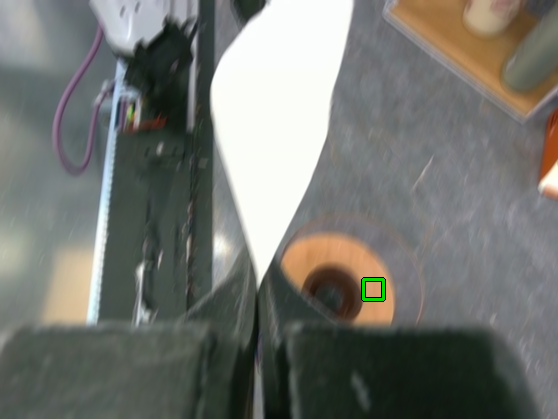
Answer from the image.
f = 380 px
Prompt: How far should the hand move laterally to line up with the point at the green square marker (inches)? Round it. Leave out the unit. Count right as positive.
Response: 4

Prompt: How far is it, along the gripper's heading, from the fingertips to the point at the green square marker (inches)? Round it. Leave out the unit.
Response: 3

